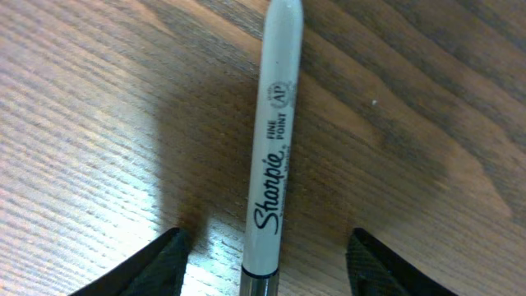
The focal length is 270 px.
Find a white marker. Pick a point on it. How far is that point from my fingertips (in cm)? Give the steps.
Where the fingertips would meet: pixel (262, 243), depth ≈ 9.5 cm
White marker: pixel (283, 23), depth ≈ 7.3 cm
Ahead = object depth − fingertip depth = 7.3 − 9.5 = -2.2 cm
Right of the fingertips ≈ 0.6 cm
Down from the fingertips ≈ -6.8 cm
Straight-line distance = √(ahead² + right² + down²) = √((-2.2)² + 0.6² + (-6.8)²) = 7.2 cm
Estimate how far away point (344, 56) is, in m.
0.084
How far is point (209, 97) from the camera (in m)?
0.086
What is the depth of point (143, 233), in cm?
9.7
